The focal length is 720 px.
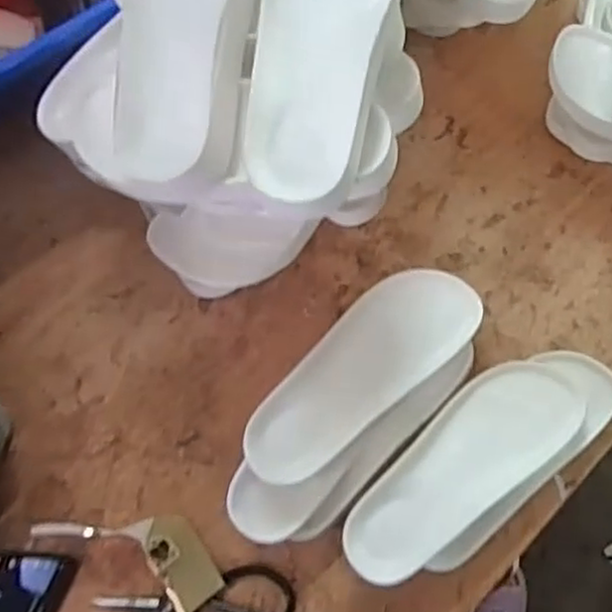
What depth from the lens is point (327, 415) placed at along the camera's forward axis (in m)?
0.623

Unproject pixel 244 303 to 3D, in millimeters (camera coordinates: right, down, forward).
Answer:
(-57, -5, 751)

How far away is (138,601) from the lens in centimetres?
68.8

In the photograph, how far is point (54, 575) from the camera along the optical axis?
27.51 inches

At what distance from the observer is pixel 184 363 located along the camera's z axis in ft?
2.449

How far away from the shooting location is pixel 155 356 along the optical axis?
75.4 centimetres

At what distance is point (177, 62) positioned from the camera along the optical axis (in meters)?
0.511

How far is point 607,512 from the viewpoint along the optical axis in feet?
4.194

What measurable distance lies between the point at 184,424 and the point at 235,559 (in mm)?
135

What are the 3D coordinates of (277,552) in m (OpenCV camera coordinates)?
(-0.019, 0.219, 0.677)

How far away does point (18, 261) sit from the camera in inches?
33.24

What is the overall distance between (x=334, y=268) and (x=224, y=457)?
21.1cm

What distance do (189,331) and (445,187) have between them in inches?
11.85

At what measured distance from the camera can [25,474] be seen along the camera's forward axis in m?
0.742

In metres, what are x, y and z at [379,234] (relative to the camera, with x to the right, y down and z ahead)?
(0.080, -0.076, 0.739)

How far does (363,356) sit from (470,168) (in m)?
0.257

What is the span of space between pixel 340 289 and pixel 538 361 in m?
0.207

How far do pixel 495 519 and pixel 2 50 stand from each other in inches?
24.10
